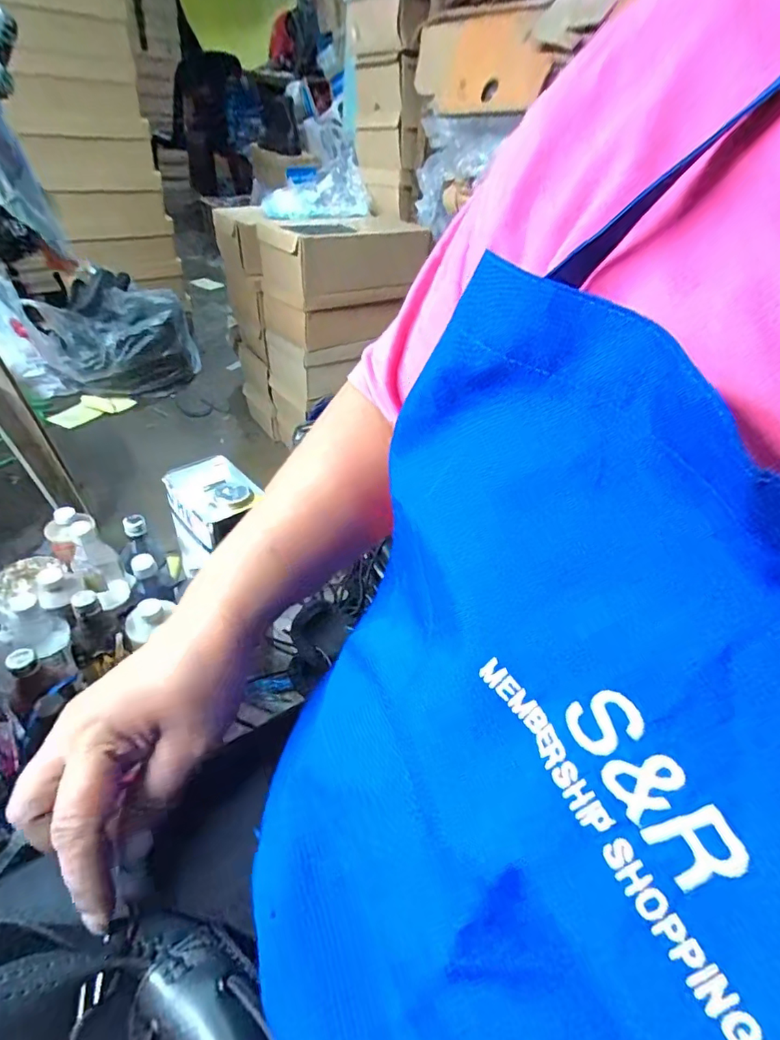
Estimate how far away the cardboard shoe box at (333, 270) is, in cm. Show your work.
Endpoints: (260, 261), (427, 256)
Physical span ≈ 34.4 cm
Span in pixels = √((427 − 260)² + (261 − 256)²) = 167 px
Focal length ≈ 510 px
Distance = focal length × physical span ÷ span in pixels = 510 × 34.4 ÷ 167 = 105.1 cm
